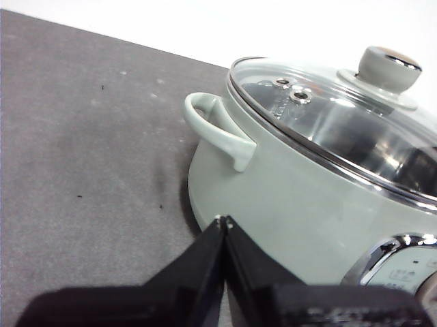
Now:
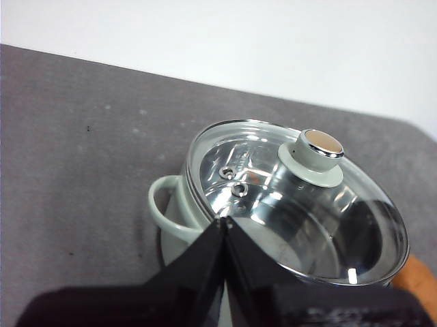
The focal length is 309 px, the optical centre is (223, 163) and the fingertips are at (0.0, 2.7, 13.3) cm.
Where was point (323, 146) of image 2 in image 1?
[400, 57]
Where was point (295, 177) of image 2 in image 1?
[364, 96]
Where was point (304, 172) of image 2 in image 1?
[374, 90]
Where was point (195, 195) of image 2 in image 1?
[243, 103]
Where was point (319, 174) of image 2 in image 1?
[391, 95]
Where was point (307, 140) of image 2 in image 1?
[380, 51]
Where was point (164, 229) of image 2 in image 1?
[207, 136]
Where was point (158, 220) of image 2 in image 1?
[198, 126]
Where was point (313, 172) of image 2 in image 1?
[384, 91]
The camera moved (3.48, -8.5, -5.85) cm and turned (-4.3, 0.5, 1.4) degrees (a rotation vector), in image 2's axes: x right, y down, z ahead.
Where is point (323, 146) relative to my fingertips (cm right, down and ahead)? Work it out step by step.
In image 1: (400, 57)
Lens distortion: small
Without the rotation = (400, 57) rotated by (4.3, -0.5, -1.4) degrees = (399, 27)
Parallax in y = 27 - 146 = -119 px
Pixels from centre = 27 - 163 = -136 px
Depth = (focal length × move down - pixels from centre × move ahead) / parallax = (309 × (-8.5) - (-136) × (-5.85)) / (-119) = (-2626.5 - 795.6) / (-119) = -3422.1 / (-119) = 28.8 cm
Right of the camera = (x - centre x) × depth / focal length = (323 - 223) × 28.8 / 309 = 9.3 cm
Down from the camera = (y - centre y) × depth / focal length = (146 - 163) × 28.8 / 309 = -1.6 cm
From the fingertips = (right, down, depth) - fingertips = (9.3, -1.6, 28.8) - (0.0, 2.7, 13.3) = (9.3, -4.3, 15.5) cm
Between the fingers? no
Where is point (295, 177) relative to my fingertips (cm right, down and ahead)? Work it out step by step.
In image 1: (364, 96)
Lens distortion: small
Without the rotation = (364, 96) rotated by (4.3, -0.5, -1.4) degrees = (362, 68)
Parallax in y = 68 - 177 = -109 px
Pixels from centre = 68 - 163 = -95 px
Depth = (focal length × move down - pixels from centre × move ahead) / parallax = (309 × (-8.5) - (-95) × (-5.85)) / (-109) = (-2626.5 - 555.75) / (-109) = -3182.25 / (-109) = 29.2 cm
Right of the camera = (x - centre x) × depth / focal length = (295 - 223) × 29.2 / 309 = 6.8 cm
Down from the camera = (y - centre y) × depth / focal length = (177 - 163) × 29.2 / 309 = 1.3 cm
From the fingertips = (right, down, depth) - fingertips = (6.8, 1.3, 29.2) - (0.0, 2.7, 13.3) = (6.8, -1.4, 15.9) cm
Between the fingers? no
